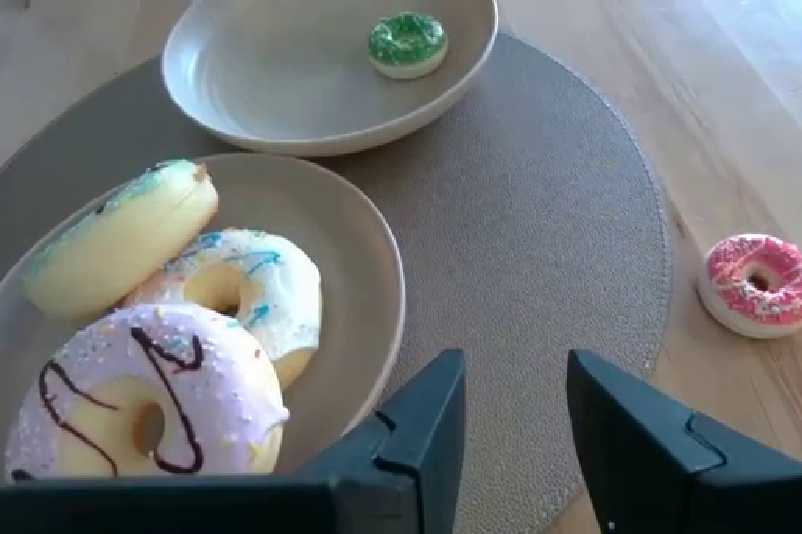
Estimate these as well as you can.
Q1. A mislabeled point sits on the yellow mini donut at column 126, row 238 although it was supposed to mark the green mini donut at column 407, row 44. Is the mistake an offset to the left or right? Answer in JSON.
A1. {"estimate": "left"}

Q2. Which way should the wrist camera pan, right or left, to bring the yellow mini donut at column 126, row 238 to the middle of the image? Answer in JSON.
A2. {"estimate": "left"}

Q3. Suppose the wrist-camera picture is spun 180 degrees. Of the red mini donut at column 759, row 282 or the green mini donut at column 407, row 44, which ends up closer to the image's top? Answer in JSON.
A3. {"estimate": "the red mini donut"}

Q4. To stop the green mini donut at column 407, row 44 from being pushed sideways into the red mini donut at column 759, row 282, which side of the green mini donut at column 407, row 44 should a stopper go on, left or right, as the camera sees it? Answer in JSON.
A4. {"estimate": "right"}

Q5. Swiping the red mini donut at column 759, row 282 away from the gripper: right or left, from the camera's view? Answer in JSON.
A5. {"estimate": "right"}

